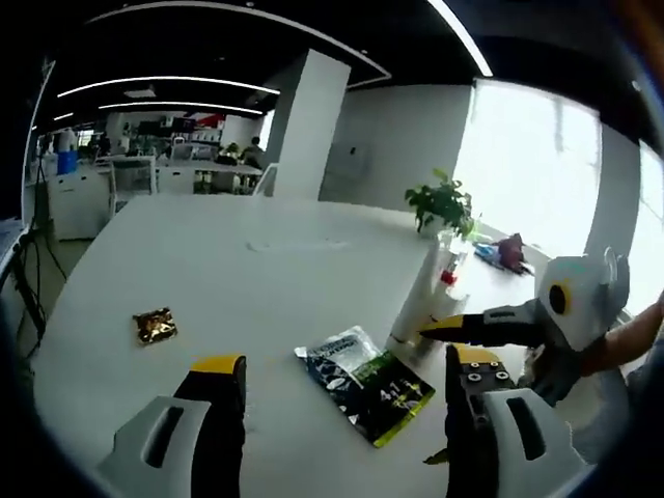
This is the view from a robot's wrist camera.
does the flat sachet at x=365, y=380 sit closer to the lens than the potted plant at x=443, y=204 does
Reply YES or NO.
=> YES
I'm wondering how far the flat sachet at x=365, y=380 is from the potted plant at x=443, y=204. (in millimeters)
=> 938 millimeters
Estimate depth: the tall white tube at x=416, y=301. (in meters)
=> 0.249 meters
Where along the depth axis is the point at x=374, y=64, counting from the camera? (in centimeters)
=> 229.6 centimeters
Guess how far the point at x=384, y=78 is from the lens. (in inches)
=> 104.8 inches
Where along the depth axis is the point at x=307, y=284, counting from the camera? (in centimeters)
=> 41.2 centimeters
